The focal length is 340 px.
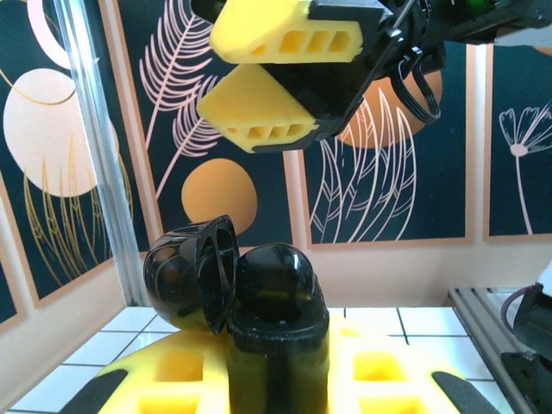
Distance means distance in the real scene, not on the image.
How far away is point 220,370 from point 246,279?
0.76 inches

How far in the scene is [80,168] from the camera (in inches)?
28.49

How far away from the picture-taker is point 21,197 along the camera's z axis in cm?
58.7

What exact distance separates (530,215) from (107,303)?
0.902 m

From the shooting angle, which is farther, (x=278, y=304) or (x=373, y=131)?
(x=373, y=131)

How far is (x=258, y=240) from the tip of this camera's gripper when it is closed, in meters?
0.676

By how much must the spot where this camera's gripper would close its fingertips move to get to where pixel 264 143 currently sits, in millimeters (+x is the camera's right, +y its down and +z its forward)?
(-7, -70, 92)

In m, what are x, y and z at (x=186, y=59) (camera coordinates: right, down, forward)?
(-0.180, -0.309, 0.699)

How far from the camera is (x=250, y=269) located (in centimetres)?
6.7

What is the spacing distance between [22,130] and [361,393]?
0.728 meters

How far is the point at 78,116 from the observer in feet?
2.386

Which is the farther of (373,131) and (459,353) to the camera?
(373,131)

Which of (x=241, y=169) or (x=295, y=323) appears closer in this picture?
(x=295, y=323)

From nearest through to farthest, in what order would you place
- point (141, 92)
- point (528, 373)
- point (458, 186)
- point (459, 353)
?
1. point (528, 373)
2. point (459, 353)
3. point (458, 186)
4. point (141, 92)

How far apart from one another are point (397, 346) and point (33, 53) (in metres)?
0.798

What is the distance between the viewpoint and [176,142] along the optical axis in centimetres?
74.9

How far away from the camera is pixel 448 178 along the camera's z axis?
2.155 ft

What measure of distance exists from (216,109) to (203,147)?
598 millimetres

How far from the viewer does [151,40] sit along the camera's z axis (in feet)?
2.305

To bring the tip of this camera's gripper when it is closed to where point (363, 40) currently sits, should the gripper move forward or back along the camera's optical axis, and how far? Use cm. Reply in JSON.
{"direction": "forward", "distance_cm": 5.5}

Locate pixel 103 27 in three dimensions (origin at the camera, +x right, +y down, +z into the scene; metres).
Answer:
(-0.360, -0.384, 0.714)

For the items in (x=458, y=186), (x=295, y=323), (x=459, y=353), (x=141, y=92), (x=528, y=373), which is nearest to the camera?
(x=295, y=323)

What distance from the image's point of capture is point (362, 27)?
0.464 feet

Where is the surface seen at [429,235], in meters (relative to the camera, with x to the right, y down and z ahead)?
(0.315, 0.055, 0.690)

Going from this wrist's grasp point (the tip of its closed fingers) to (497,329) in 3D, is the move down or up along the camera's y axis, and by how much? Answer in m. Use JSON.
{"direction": "down", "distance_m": 0.165}

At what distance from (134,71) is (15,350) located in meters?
0.569

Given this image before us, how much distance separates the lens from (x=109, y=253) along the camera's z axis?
792 mm
